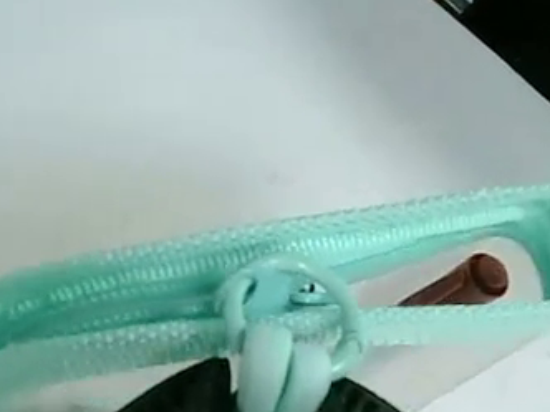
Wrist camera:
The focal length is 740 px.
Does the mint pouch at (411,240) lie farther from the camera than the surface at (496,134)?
no
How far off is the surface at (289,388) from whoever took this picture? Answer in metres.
about 0.114 m
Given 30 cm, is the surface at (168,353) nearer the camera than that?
yes
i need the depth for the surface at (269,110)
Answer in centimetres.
about 43.2 cm
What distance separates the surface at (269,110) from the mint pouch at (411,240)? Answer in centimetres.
about 30.4 cm
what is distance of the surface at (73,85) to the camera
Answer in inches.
about 16.2 in
